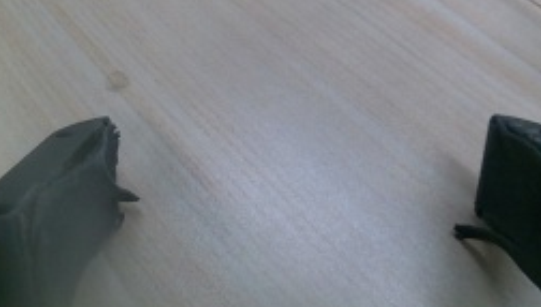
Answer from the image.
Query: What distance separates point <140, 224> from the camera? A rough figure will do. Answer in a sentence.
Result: The distance between the lens and point <140, 224> is 10 cm.
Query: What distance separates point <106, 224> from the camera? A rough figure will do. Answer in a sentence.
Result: The distance between the lens and point <106, 224> is 10 cm.
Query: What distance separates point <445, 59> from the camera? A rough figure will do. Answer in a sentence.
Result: The distance between the lens and point <445, 59> is 12 cm.
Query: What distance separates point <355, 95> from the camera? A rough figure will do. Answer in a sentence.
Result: The distance between the lens and point <355, 95> is 12 cm.
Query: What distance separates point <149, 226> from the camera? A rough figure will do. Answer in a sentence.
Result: The distance between the lens and point <149, 226> is 10 cm.
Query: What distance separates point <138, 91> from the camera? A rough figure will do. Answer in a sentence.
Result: The distance between the lens and point <138, 91> is 12 cm.
